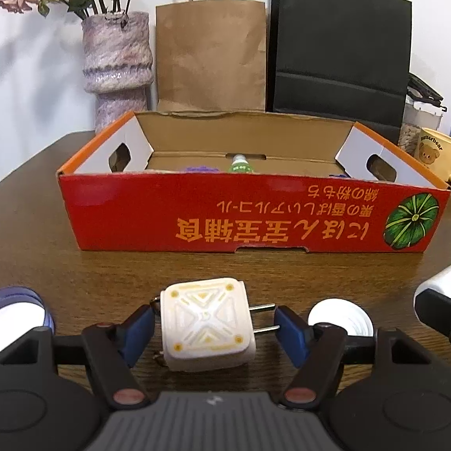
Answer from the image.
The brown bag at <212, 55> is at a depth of 45 centimeters.
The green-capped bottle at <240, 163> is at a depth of 32 centimeters.
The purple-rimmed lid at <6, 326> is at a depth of 15 centimeters.
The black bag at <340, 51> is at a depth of 39 centimeters.
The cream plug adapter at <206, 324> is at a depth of 13 centimeters.
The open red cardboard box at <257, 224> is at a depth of 21 centimeters.
